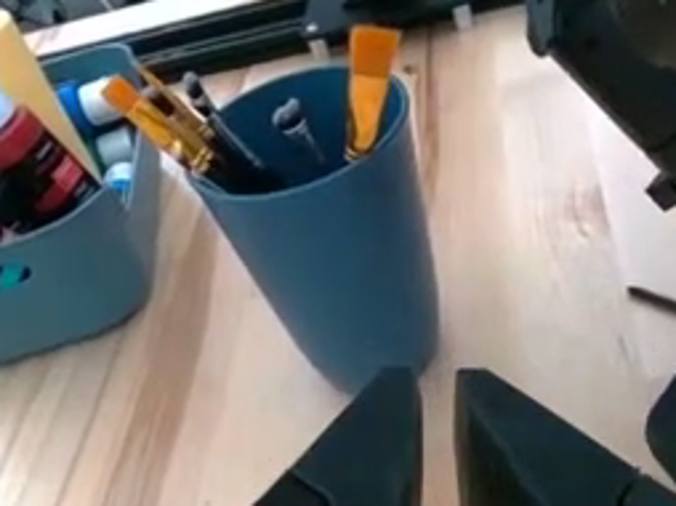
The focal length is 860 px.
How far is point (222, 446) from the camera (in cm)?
37.5
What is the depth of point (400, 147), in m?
0.30
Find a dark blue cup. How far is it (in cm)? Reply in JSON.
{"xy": [328, 238], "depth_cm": 30.4}
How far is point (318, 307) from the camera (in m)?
0.33
